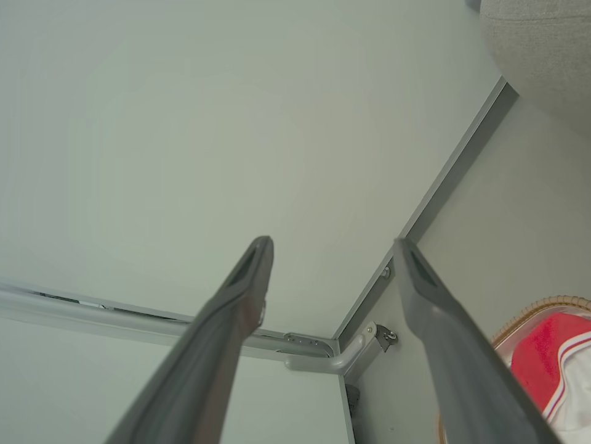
**Question:** What's the depth of the surface at (215,192) in this frame?
**Answer:** 647 mm

**Question:** Checking: how far is the surface at (537,121) from my camera right now?
**Answer:** 506 mm

**Question:** Depth estimate for the surface at (393,350), please.
**Answer:** 731 mm

**Question:** Now find how far the surface at (526,150) is from the surface at (361,238).
**Answer:** 380 mm

